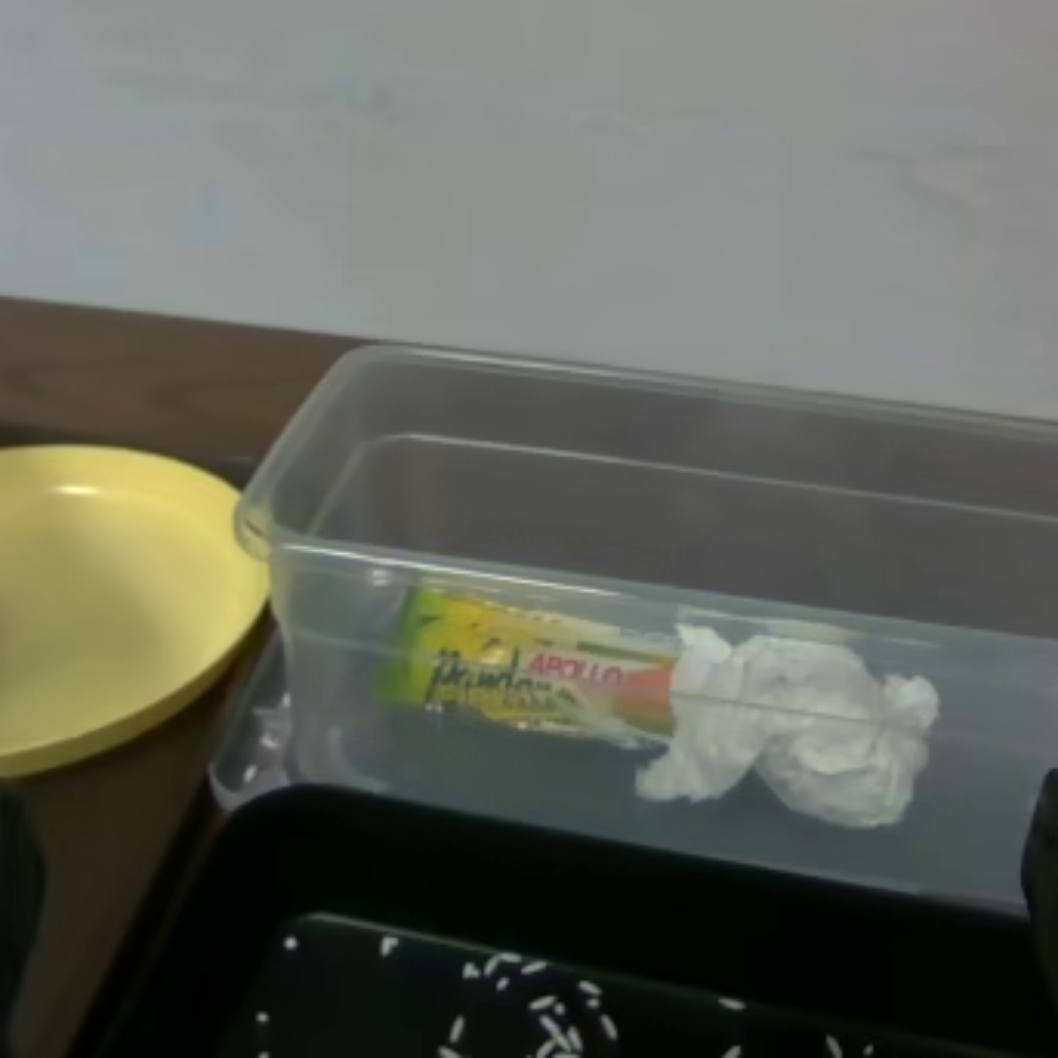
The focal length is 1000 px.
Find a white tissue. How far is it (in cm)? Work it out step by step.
Pixel: (785, 714)
Edge pixels: (673, 713), (924, 746)
Apparent size = √((924 - 673)² + (746 - 713)²) = 253 px
True size ≈ 6.5 cm
Distance from the camera = focal length · true size / apparent size = 1000 · 6.5 / 253 = 25.7 cm
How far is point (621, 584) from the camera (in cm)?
24.8
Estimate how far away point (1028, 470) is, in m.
0.344
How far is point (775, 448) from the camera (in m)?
0.352
